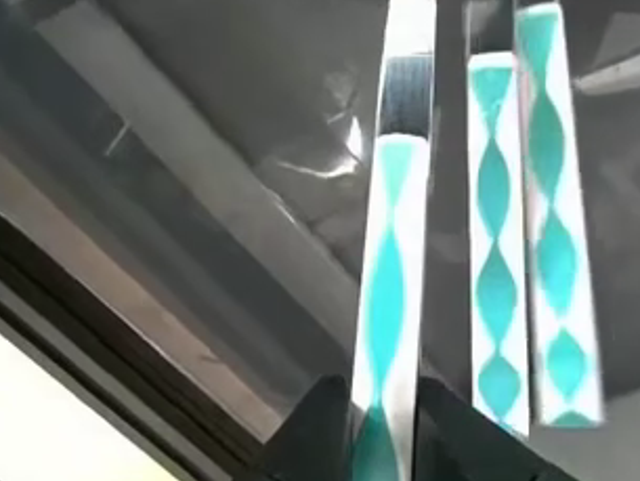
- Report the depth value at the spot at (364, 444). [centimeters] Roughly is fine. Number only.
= 9
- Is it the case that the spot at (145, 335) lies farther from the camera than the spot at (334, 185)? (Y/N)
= Y
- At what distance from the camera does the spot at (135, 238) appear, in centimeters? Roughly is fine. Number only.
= 16
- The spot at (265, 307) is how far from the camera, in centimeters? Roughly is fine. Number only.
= 18
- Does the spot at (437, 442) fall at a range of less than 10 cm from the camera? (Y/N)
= Y
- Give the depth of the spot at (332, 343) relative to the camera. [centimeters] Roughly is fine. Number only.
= 19
